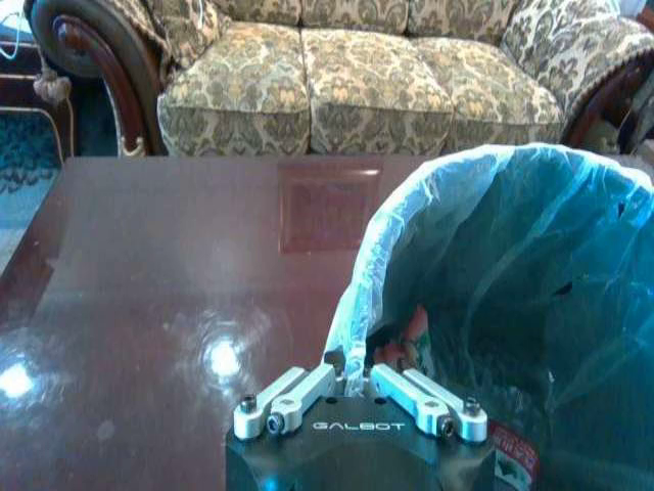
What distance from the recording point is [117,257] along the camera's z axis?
610 millimetres

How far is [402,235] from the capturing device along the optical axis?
0.212m

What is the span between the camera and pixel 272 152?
1.219 metres

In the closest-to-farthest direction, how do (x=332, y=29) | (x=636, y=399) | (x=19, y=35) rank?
(x=636, y=399) → (x=19, y=35) → (x=332, y=29)

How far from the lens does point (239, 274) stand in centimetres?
61.4

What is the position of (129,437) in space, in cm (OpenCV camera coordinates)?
(-26.8, 18.8, 43.3)

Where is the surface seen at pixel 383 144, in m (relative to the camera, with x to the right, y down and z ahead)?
(0.194, -0.293, 1.266)

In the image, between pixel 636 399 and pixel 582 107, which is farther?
pixel 582 107

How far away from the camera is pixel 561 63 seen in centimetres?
141.7

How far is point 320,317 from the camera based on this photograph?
0.577 metres

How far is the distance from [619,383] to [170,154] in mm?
1289

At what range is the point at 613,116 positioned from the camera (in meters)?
1.443

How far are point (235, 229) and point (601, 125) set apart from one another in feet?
5.353

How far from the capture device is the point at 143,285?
1.897 feet

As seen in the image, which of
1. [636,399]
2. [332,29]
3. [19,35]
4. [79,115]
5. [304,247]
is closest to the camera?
[636,399]

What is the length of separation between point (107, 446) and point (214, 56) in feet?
3.585

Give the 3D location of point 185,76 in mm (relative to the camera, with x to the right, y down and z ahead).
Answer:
(-511, -446, 1147)

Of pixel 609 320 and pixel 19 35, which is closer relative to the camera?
pixel 609 320

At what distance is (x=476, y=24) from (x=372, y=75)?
2.532ft

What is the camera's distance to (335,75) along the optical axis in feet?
4.100

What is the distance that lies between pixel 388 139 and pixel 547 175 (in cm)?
105.9

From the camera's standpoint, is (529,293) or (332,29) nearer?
(529,293)

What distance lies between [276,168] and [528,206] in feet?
2.160
